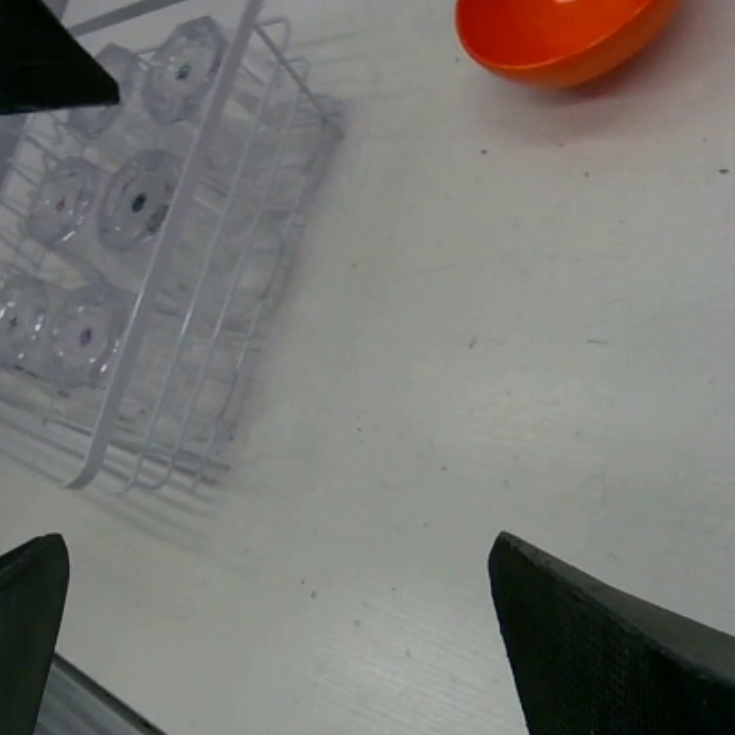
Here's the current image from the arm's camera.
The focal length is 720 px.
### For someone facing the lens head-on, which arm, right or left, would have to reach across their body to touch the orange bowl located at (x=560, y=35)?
right

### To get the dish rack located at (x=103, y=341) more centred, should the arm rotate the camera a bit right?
no

